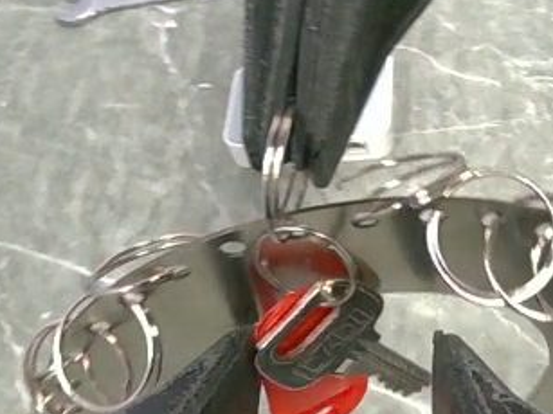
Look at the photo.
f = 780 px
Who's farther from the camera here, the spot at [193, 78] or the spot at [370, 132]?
The spot at [193, 78] is farther.
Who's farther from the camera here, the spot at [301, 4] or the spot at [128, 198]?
The spot at [128, 198] is farther.
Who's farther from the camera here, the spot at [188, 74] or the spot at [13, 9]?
The spot at [13, 9] is farther.
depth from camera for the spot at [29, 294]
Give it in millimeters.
The spot at [29, 294] sits about 492 millimetres away.
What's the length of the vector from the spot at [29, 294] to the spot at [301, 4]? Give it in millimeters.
Looks like 416 millimetres.
